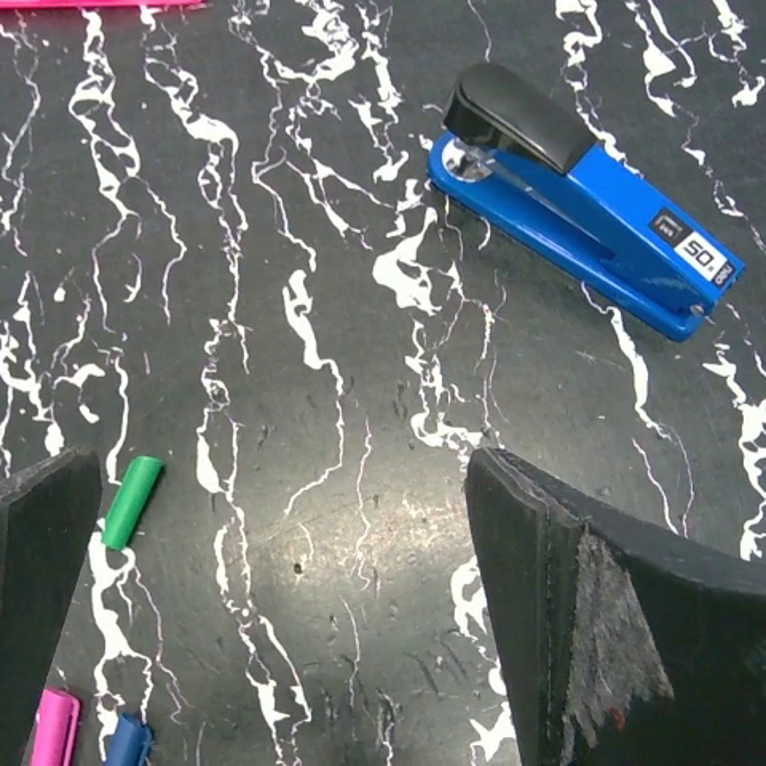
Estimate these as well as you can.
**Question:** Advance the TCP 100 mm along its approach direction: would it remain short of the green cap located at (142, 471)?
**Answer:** No

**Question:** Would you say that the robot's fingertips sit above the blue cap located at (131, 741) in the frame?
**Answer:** Yes

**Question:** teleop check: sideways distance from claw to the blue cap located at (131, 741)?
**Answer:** Left 63 mm

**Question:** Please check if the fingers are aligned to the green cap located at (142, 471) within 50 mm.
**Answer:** No

